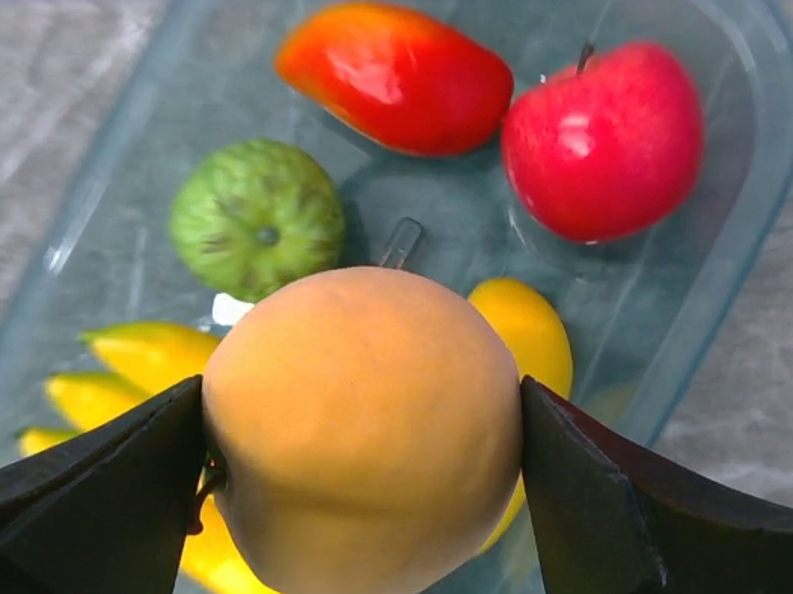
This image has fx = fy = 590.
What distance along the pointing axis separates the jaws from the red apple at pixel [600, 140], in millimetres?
~107 millimetres

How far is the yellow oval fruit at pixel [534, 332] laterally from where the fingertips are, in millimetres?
66 millimetres to the right

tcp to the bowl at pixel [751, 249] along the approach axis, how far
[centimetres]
~6.8 centimetres

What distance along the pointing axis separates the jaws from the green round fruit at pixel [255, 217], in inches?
~4.4 inches

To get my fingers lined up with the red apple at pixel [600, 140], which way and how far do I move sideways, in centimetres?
8.4 centimetres to the right

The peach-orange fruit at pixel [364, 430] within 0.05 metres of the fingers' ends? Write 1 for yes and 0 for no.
1

